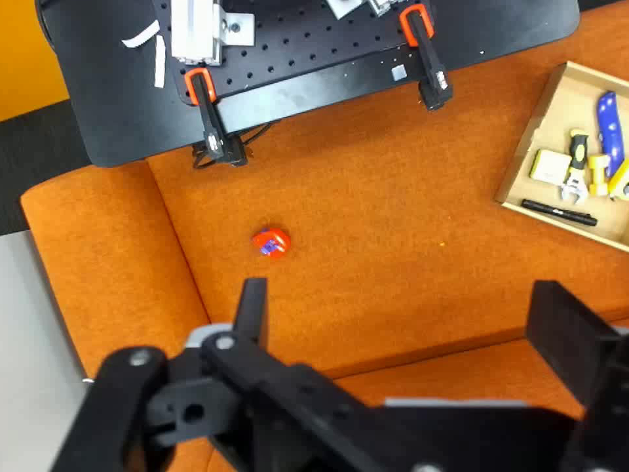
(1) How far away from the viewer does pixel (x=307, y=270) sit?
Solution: It's roughly 910mm from the lens.
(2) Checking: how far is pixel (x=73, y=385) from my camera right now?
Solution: I'd estimate 886mm.
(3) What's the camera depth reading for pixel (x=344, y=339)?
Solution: It's about 929mm away.
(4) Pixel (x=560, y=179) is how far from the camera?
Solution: Its depth is about 818mm.
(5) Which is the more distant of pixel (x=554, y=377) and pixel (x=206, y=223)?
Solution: Pixel (x=206, y=223) sits farther back.
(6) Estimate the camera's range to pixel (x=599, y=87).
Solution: It's roughly 798mm from the lens.
